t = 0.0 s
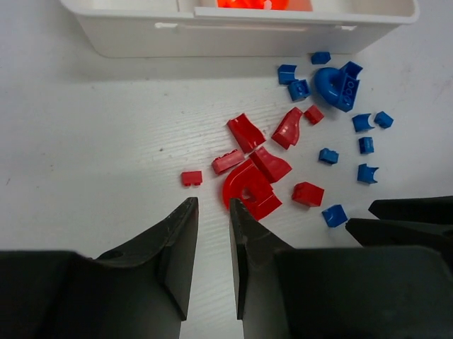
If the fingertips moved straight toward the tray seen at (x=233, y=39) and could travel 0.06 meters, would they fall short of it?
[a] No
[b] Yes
b
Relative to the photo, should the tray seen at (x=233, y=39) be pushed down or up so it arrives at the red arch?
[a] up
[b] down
b
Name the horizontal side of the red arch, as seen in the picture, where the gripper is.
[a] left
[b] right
a
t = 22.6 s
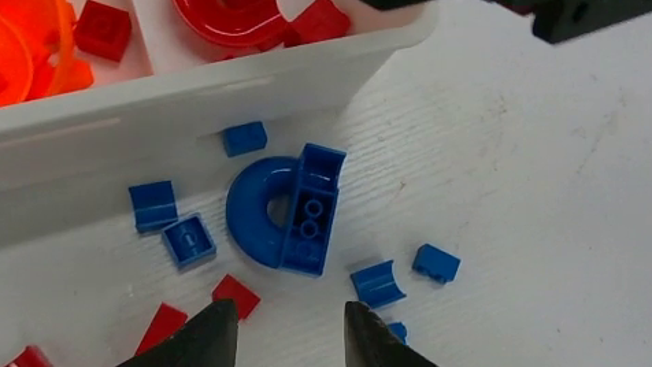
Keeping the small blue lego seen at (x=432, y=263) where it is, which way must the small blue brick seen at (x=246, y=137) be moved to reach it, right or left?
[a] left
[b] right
b
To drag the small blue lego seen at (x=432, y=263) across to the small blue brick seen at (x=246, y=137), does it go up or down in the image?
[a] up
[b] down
a
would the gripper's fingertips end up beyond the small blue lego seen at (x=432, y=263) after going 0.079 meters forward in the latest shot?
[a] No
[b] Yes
b
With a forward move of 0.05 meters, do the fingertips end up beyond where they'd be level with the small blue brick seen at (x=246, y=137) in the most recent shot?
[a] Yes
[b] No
b
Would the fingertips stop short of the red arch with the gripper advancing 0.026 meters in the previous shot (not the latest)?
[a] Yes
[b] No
a
